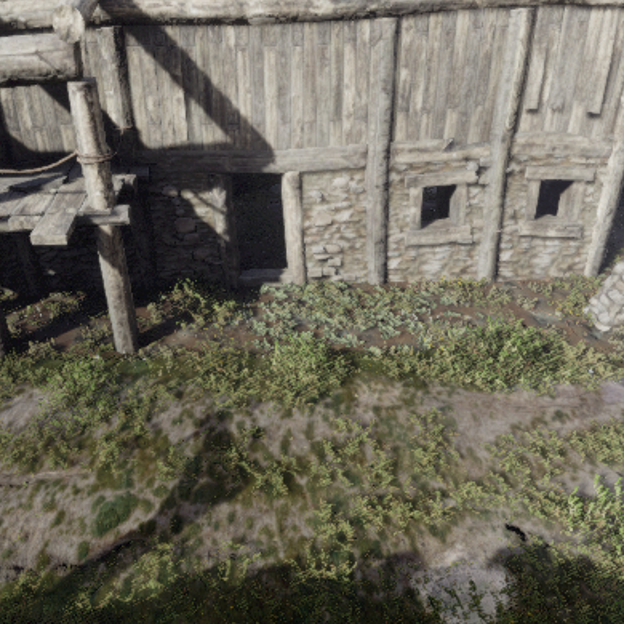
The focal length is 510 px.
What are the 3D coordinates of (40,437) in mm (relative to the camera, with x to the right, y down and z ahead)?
(-4106, 1901, 7300)

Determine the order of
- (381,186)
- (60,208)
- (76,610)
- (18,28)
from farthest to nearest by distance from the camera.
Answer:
(381,186), (18,28), (60,208), (76,610)

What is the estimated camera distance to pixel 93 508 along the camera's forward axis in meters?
6.35

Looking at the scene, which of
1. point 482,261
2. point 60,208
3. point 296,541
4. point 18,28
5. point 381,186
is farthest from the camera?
point 482,261

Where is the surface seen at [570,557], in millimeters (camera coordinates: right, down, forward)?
(3052, 2939, 6141)

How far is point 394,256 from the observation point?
1151cm

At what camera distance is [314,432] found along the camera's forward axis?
7.69m

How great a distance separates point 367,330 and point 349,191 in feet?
9.38

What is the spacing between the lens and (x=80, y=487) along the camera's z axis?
21.7 ft

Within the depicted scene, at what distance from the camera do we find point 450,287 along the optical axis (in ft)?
38.5

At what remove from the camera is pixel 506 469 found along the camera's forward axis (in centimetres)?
731

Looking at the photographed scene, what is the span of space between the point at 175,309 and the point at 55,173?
3272 millimetres

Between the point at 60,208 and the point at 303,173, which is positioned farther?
the point at 303,173

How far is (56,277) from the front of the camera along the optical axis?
1072 cm

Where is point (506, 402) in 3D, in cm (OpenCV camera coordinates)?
(311, 149, 847)

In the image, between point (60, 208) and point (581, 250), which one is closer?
point (60, 208)

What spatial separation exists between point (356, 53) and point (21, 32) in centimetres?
575

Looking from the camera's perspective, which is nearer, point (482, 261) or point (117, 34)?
point (117, 34)

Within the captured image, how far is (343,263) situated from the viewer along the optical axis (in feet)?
37.5

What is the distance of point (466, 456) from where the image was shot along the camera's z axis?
7.50m

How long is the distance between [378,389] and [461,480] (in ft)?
6.70

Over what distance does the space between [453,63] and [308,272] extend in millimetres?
4740

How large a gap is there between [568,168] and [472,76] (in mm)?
2827
